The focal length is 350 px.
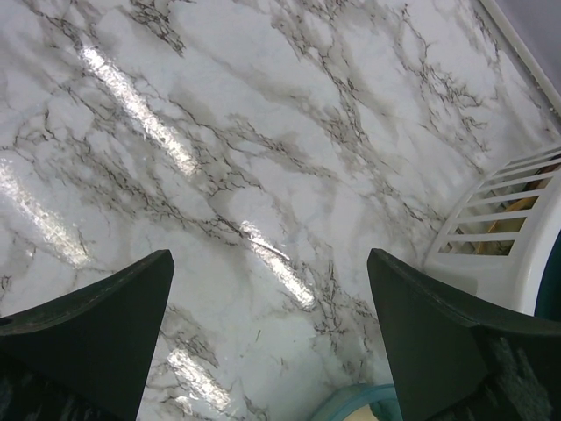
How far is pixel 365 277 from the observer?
372 mm

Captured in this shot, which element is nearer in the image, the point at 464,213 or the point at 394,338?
the point at 394,338

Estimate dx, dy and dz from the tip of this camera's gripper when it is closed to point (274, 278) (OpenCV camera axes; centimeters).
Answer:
(-0.2, 4.7, 20.1)

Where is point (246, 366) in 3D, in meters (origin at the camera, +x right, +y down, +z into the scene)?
(-0.036, 0.153, 0.341)

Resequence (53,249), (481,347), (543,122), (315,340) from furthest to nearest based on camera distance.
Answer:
1. (543,122)
2. (315,340)
3. (53,249)
4. (481,347)

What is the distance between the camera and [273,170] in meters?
0.354

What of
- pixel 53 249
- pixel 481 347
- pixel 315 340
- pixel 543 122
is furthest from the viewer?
pixel 543 122

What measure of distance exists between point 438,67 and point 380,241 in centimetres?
21.7

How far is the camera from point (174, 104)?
1.096 feet

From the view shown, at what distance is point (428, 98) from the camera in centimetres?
39.6

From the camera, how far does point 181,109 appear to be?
336 mm

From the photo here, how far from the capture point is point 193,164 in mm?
336

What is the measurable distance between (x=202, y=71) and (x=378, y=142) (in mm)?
200

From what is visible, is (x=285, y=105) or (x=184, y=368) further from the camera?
(x=285, y=105)

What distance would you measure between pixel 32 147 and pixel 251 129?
0.654 ft

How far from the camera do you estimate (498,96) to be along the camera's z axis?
1.373 ft

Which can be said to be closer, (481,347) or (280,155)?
(481,347)

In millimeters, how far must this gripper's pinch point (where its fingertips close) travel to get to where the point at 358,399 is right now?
205

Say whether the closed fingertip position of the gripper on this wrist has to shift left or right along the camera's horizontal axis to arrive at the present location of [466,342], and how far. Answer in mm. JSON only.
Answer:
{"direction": "right", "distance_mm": 43}

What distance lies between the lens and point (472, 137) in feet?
1.338

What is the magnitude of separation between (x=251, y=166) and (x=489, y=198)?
9.36 inches

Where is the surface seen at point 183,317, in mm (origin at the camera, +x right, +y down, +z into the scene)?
(-95, 101, 330)

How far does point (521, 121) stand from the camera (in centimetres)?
42.5

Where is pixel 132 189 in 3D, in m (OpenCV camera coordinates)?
(-0.142, -0.022, 0.323)

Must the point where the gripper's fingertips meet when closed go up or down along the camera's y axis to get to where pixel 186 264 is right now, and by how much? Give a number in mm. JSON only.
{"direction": "down", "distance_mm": 31}

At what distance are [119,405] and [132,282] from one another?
36 mm

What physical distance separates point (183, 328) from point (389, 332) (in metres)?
0.256
